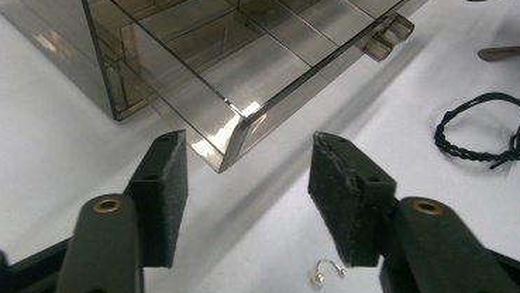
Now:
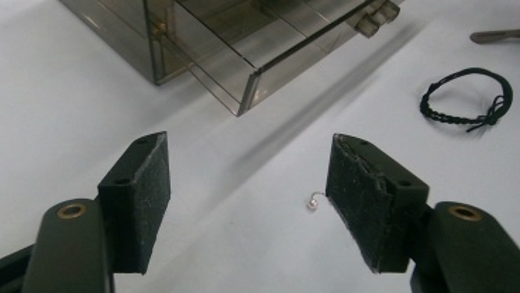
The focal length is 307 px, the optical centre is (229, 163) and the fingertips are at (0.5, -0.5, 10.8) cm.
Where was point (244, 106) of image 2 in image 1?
[228, 161]
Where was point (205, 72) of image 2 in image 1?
[170, 107]
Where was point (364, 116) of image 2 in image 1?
[372, 152]
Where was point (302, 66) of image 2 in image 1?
[301, 101]
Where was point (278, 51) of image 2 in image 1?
[270, 81]
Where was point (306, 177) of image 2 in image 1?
[308, 239]
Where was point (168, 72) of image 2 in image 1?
[131, 103]
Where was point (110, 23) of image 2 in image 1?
[57, 42]
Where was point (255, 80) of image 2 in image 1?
[243, 132]
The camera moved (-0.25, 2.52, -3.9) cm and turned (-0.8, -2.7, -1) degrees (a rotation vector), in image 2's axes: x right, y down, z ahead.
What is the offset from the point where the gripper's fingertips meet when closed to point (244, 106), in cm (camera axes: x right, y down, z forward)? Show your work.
Match in image 1: (228, 161)
Lens distortion: small
With the camera's turn undone = (228, 161) rotated by (0.8, 2.7, 1) degrees = (243, 157)
Parallax in y = 157 - 106 = 51 px
Pixels from centre = 157 - 163 = -6 px
Depth = (focal length * move down - pixels from centre * move ahead) / parallax = (307 * 2.52 - (-6) * (-3.9)) / 51 = (773.64 - 23.4) / 51 = 750.24 / 51 = 14.7 cm
Right of the camera = (x - centre x) * depth / focal length = (244 - 229) * 14.7 / 307 = 0.7 cm
Down from the camera = (y - centre y) * depth / focal length = (106 - 163) * 14.7 / 307 = -2.7 cm
Offset = (right, down, depth) - fingertips = (0.7, -2.7, 14.7) - (0.5, -0.5, 10.8) = (0.2, -2.2, 3.9) cm
Would closing now pinch that exact spot? no
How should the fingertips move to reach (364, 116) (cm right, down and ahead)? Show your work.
Match in image 1: (372, 152)
Lens distortion: small
With the camera's turn undone = (372, 152) rotated by (0.8, 2.7, 1) degrees = (390, 150)
Parallax in y = 150 - 116 = 34 px
Pixels from centre = 150 - 163 = -13 px
Depth = (focal length * move down - pixels from centre * move ahead) / parallax = (307 * 2.52 - (-13) * (-3.9)) / 34 = (773.64 - 50.7) / 34 = 722.94 / 34 = 21.3 cm
Right of the camera = (x - centre x) * depth / focal length = (364 - 229) * 21.3 / 307 = 9.4 cm
Down from the camera = (y - centre y) * depth / focal length = (116 - 163) * 21.3 / 307 = -3.3 cm
Offset = (right, down, depth) - fingertips = (9.4, -3.3, 21.3) - (0.5, -0.5, 10.8) = (8.9, -2.8, 10.5) cm
Would closing now pinch that exact spot? no
